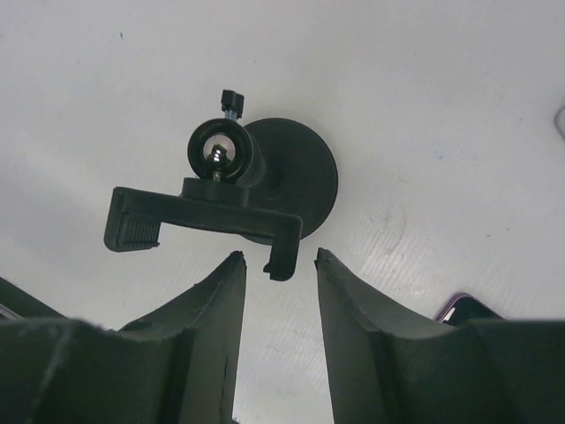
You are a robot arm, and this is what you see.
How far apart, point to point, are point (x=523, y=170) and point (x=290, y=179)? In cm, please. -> 19.7 centimeters
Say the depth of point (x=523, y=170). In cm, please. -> 28.7 centimeters
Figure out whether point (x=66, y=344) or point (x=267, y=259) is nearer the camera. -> point (x=66, y=344)
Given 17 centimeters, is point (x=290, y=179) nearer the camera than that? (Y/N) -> N
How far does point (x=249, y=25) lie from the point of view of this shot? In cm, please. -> 31.3 centimeters
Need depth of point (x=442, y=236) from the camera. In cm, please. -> 29.6 centimeters
